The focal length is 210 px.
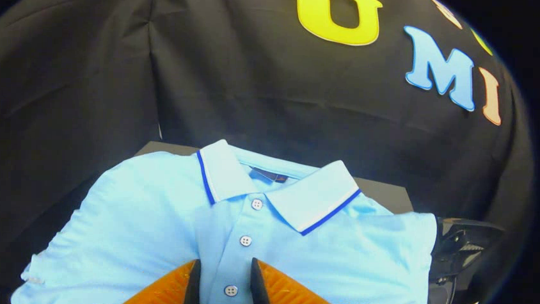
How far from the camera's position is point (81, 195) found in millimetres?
463

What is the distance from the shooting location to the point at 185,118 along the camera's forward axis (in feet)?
2.361

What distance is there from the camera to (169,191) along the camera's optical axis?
19.1cm

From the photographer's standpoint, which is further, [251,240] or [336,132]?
[336,132]

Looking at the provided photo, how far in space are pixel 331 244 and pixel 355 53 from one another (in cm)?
70.3

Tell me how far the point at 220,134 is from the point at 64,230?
688 mm

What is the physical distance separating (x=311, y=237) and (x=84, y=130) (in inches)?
25.80

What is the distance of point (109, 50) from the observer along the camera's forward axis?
41.4 centimetres

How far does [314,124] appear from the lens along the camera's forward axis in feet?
2.481

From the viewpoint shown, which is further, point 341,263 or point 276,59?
point 276,59

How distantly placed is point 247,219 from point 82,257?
15.9 centimetres

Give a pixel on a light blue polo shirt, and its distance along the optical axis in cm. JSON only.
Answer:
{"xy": [137, 233], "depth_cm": 14.4}

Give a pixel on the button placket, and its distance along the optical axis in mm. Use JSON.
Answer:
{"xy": [230, 290], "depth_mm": 109}

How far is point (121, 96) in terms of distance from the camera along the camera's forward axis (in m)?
0.515

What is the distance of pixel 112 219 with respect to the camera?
0.148m

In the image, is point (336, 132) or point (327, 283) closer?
point (327, 283)

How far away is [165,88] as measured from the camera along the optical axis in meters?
0.631

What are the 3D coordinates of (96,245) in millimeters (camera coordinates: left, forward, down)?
(150, 119, 89)

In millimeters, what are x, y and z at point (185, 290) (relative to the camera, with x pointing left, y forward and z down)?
(43, 83, 86)
